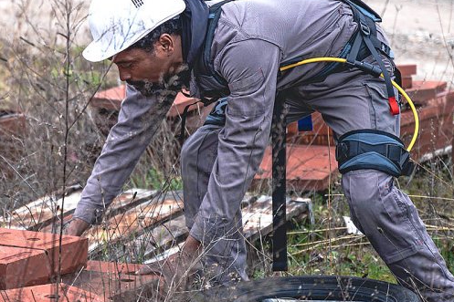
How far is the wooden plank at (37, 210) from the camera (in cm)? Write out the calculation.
Endpoints: (1, 222), (82, 188)
Real size ≈ 41.6 cm
Apparent size = √((82 - 1)² + (222 - 188)²) = 88 px
Focal length ≈ 1000 px
Depth = focal length × real size / apparent size = 1000 × 41.6 / 88 = 472.7 cm
